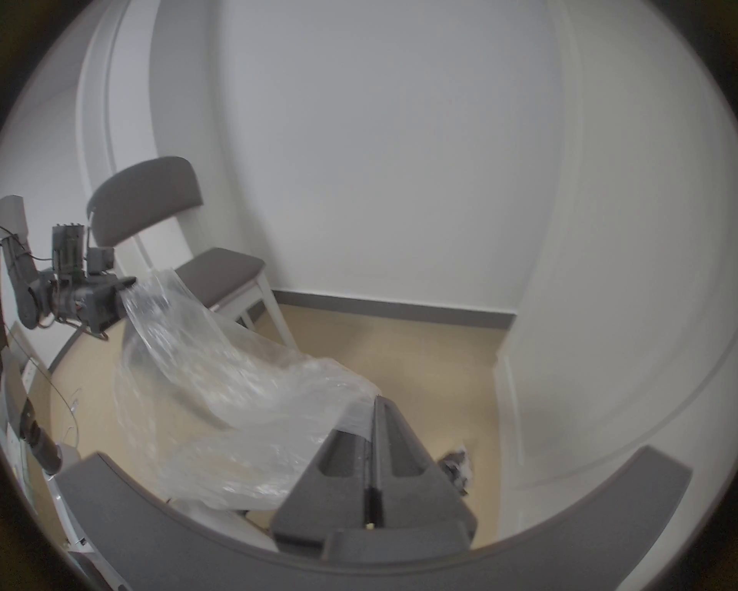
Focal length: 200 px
Depth estimate for the point at [295, 226], please. No need to be exact.
The depth is 0.73m.
Distance of the point at [452, 273] from the lens? No need to be exact.
It's 0.67m away.
What distance separates the point at [396, 224] from the camera? No need to be exact.
The point at [396, 224] sits about 0.62m away.
Check whether the point at [419, 194] lies at a greater depth than the point at [344, 211].
nope
What distance is the point at [420, 419] from the camera at? No need to be exact.
0.52m, roughly.
Find the real distance, not the image one, between the point at [479, 256] and the point at [396, 224]. No need to be exact.
Roughly 0.30m.
